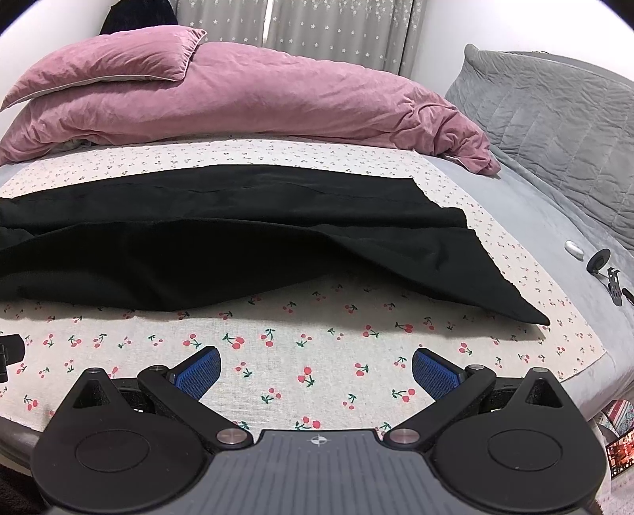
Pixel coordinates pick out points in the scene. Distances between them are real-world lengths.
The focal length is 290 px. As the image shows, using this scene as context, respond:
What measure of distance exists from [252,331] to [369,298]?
116 mm

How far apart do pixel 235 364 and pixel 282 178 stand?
0.352 meters

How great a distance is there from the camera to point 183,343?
0.693 feet

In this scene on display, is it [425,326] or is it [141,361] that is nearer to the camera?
[141,361]

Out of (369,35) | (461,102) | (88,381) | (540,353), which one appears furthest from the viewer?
(369,35)

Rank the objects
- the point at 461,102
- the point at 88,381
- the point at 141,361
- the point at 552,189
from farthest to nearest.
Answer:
the point at 461,102 > the point at 552,189 > the point at 141,361 > the point at 88,381

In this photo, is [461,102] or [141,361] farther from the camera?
[461,102]

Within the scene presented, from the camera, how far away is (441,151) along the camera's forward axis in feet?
2.735

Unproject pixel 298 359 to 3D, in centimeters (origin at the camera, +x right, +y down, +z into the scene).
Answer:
(-1.7, 6.2, 21.9)

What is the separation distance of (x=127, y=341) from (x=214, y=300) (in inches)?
3.31

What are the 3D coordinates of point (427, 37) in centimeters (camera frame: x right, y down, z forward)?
(87.8, -199.5, 169.4)

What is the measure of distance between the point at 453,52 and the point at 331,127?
1.700 m

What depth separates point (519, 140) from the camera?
0.937 metres

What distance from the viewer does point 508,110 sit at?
3.235ft

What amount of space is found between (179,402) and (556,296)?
1.610 feet

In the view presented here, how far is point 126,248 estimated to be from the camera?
0.201 meters

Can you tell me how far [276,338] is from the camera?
0.757 feet

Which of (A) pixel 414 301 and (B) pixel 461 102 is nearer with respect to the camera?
(A) pixel 414 301

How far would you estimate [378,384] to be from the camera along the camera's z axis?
0.688ft

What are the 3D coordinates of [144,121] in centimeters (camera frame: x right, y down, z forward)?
(-42.7, -37.8, 54.1)

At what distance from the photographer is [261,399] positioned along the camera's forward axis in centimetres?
18.7

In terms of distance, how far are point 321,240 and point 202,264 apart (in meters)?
0.096

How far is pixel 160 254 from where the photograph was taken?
209 millimetres
